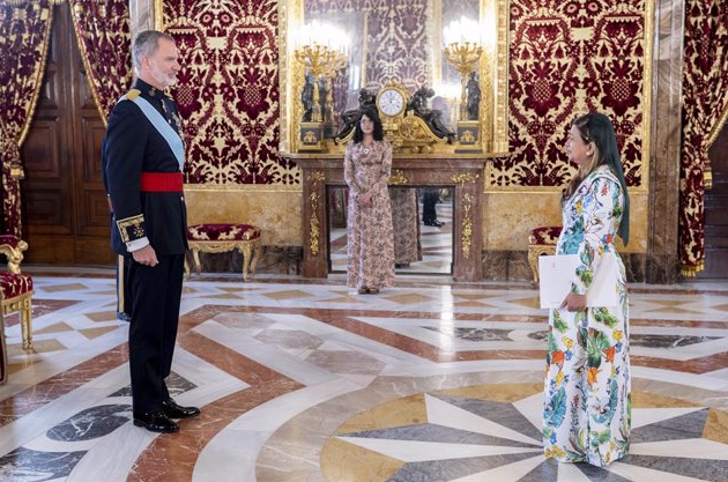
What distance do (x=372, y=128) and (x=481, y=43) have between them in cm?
145

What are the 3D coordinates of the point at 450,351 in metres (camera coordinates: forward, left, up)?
(4.73, -0.52, -0.67)

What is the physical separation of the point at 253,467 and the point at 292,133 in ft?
17.2

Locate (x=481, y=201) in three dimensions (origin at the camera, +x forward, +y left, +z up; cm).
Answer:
(743, -112, 38)

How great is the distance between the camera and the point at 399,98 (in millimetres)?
7512

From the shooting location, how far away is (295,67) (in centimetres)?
780

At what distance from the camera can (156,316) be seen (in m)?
3.38

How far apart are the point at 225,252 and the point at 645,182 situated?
423 centimetres

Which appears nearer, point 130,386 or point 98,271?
point 130,386

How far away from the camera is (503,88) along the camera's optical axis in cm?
740

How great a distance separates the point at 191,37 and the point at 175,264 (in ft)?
16.9

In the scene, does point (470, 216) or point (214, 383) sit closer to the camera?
point (214, 383)

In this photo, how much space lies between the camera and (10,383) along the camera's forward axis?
4.23 meters

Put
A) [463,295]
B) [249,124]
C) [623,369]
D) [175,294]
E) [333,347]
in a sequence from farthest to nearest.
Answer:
[249,124], [463,295], [333,347], [175,294], [623,369]

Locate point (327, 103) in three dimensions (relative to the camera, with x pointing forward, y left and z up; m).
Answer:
(7.73, 0.36, 1.36)

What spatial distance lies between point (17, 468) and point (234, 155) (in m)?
5.39

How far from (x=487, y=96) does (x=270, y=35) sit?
2276 millimetres

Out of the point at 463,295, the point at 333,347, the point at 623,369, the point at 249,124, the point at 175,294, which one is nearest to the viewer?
the point at 623,369

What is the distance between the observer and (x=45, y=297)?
22.4ft

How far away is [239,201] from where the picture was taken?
815cm

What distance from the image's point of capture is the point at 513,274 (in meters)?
7.56

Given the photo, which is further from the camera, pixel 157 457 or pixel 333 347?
pixel 333 347

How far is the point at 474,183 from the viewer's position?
7.39 m
